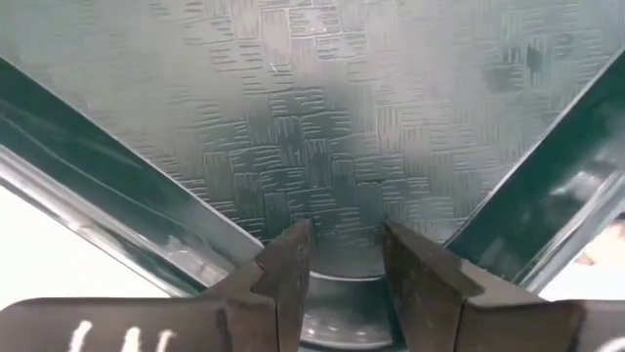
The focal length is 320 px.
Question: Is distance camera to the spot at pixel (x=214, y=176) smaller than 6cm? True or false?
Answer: false

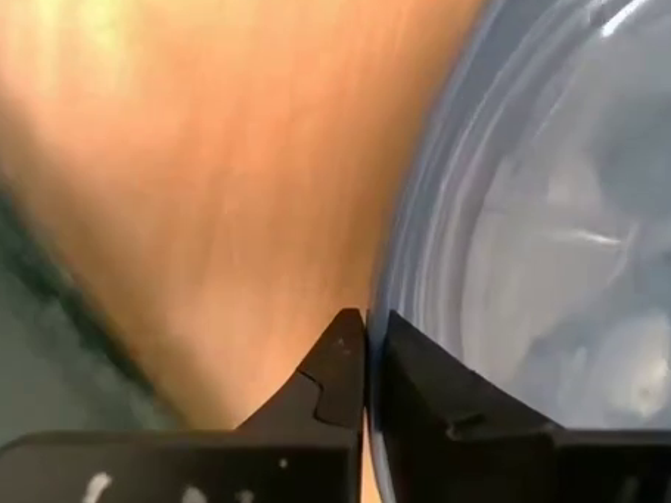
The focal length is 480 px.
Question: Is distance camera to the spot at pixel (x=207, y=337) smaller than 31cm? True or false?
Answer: true

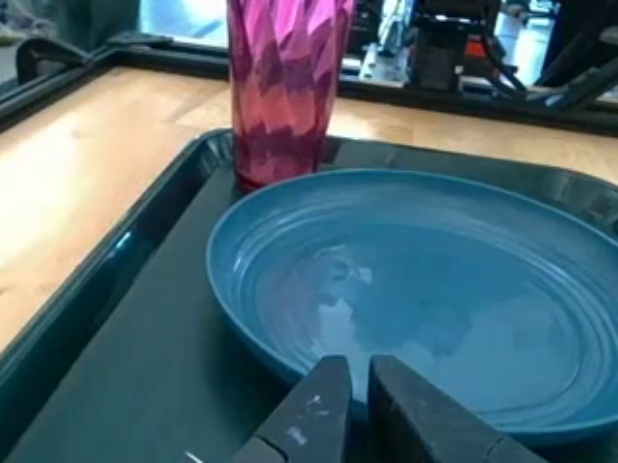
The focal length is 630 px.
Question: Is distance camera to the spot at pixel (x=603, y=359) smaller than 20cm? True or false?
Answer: false

